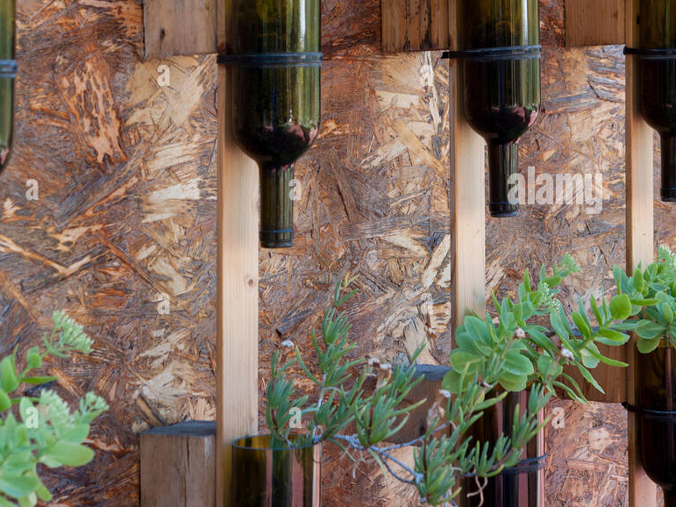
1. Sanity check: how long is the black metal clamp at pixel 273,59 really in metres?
close to 0.1 metres
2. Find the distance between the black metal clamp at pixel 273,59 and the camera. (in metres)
It's roughly 1.7 metres from the lens.
